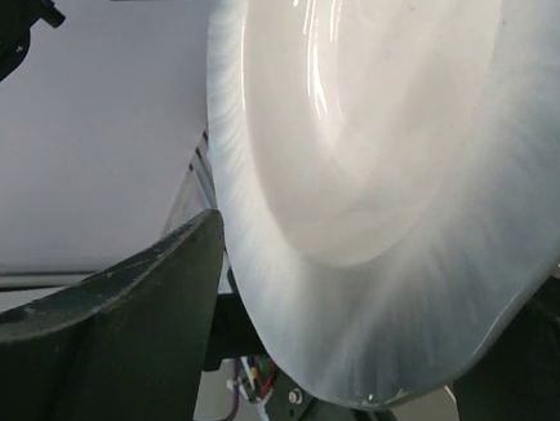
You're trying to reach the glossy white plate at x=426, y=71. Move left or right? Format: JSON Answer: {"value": "right"}
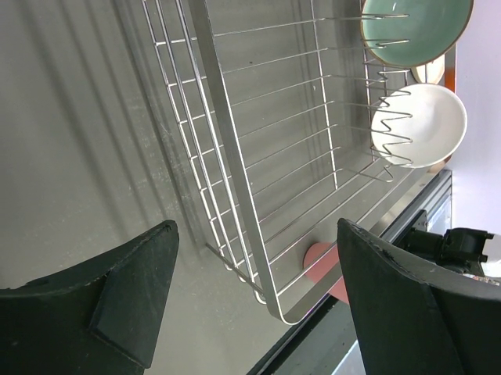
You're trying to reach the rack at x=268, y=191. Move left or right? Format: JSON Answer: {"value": "right"}
